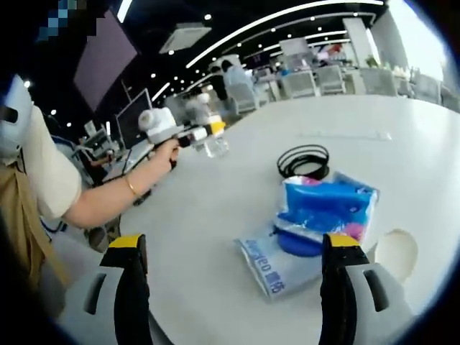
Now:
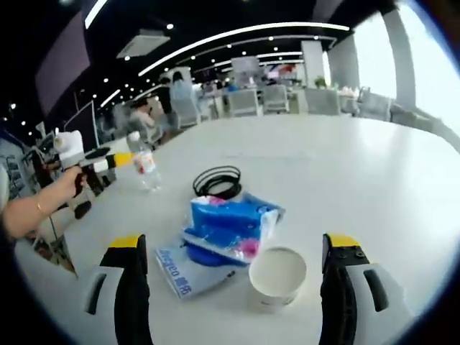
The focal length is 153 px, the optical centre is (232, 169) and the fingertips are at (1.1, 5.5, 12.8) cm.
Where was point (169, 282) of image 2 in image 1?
[257, 279]
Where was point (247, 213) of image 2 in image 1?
[353, 194]
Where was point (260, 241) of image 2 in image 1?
[366, 226]
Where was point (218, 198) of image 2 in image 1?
[310, 178]
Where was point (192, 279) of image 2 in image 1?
[285, 273]
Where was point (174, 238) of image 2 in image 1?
[263, 226]
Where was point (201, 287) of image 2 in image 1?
[296, 282]
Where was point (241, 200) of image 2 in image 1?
[334, 181]
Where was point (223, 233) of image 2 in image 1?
[324, 218]
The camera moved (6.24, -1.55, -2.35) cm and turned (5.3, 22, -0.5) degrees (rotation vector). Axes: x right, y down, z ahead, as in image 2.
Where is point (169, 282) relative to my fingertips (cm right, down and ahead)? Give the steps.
In image 1: (257, 279)
Lens distortion: too large to triangulate
Depth ~ 15.6 cm
Right of the camera ~ -8.9 cm
Down from the camera ~ 15.8 cm
Offset = (right, down, depth) - fingertips = (-8.9, 15.8, 15.6) - (1.1, 5.5, 12.8) = (-10.0, 10.3, 2.8) cm
Between the fingers? no
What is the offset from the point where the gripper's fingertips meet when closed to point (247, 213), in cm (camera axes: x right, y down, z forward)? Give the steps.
In image 1: (353, 194)
Lens distortion: too large to triangulate
Depth ~ 20.8 cm
Right of the camera ~ 2.1 cm
Down from the camera ~ 6.2 cm
Offset = (right, down, depth) - fingertips = (2.1, 6.2, 20.8) - (1.1, 5.5, 12.8) = (1.0, 0.7, 8.0) cm
Between the fingers? no
